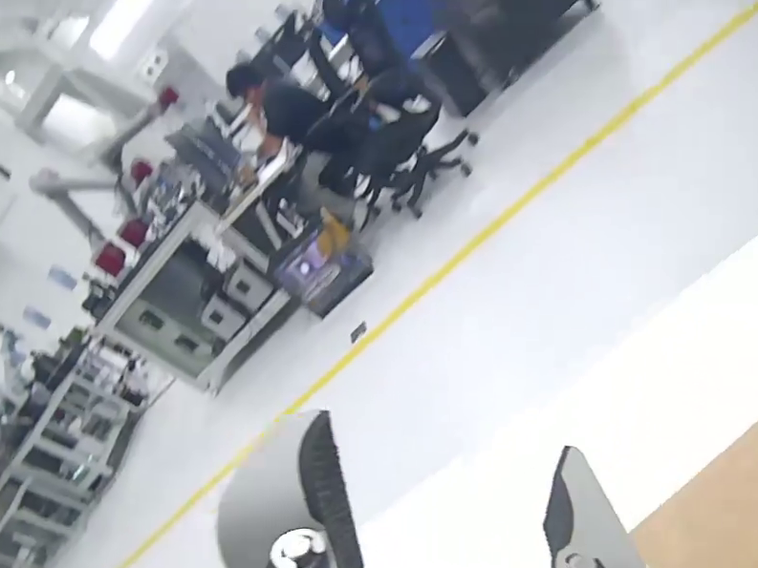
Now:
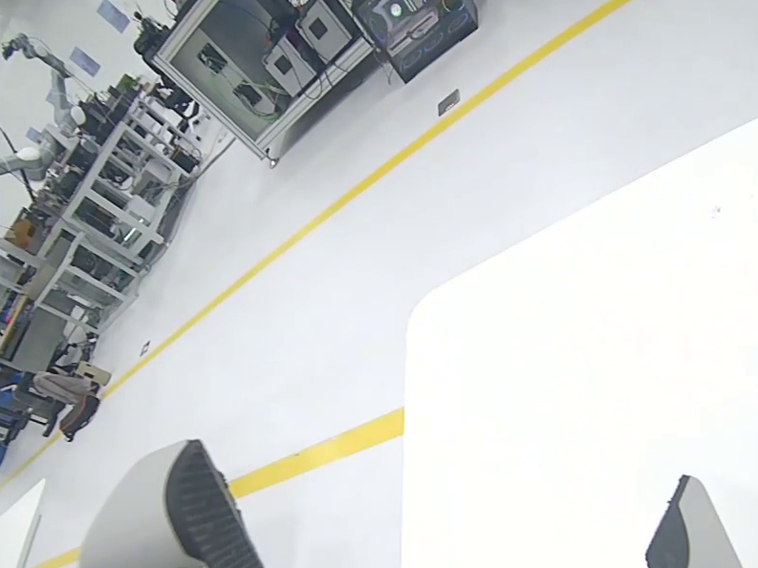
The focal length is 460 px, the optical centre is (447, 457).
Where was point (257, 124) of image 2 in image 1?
[197, 365]
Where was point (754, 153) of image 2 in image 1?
[555, 418]
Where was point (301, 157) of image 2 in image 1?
[239, 386]
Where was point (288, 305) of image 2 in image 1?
hidden
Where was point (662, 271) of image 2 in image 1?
[508, 523]
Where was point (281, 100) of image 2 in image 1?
[217, 344]
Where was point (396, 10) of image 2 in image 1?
[305, 268]
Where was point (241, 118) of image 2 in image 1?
[182, 362]
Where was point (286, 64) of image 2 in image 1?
[218, 316]
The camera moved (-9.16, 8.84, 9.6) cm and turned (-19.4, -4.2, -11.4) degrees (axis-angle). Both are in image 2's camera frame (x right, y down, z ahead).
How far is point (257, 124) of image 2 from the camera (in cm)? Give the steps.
Match in image 1: (197, 365)
Lens distortion: too large to triangulate
Estimated depth ≈ 281.2 cm
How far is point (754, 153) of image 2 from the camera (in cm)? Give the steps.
Match in image 1: (555, 418)
Lens distortion: too large to triangulate
Estimated depth ≈ 40.6 cm
